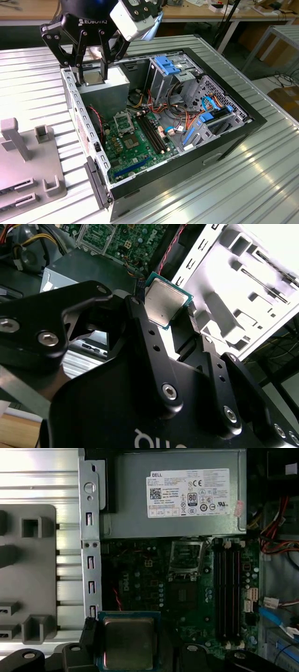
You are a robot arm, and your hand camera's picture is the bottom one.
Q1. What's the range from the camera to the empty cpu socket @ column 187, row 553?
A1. 15.2 in.

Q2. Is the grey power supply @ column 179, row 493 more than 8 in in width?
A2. No.

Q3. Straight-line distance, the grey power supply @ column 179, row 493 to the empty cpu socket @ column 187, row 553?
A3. 6.5 in.

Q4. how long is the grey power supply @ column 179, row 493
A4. 4.8 in.

